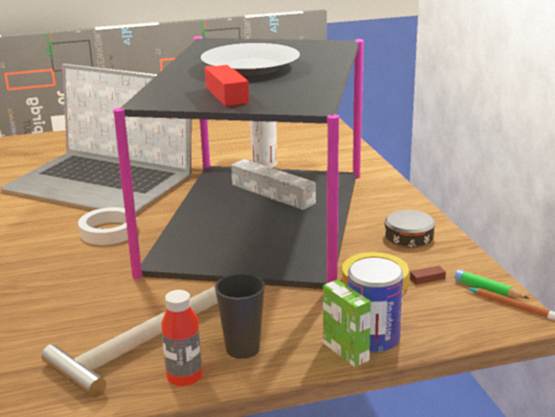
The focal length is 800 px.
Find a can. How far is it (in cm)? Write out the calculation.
Pixel: (409, 228)
Edge pixels: (384, 229), (434, 229)
Apparent span = 434 - 384 = 50 px
Real span ≈ 8.3 cm
Distance = focal length · real span / apparent span = 800 · 8.3 / 50 = 132.8 cm
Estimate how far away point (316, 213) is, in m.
1.464
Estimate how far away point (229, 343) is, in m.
1.077
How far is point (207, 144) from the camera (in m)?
1.661
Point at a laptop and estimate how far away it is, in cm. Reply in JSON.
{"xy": [97, 151], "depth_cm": 173.6}
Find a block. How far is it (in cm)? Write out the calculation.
Pixel: (427, 274)
Edge pixels: (409, 278), (445, 271)
Apparent span = √((445 - 409)² + (278 - 271)²) = 37 px
Real span ≈ 5.7 cm
Distance = focal length · real span / apparent span = 800 · 5.7 / 37 = 123.2 cm
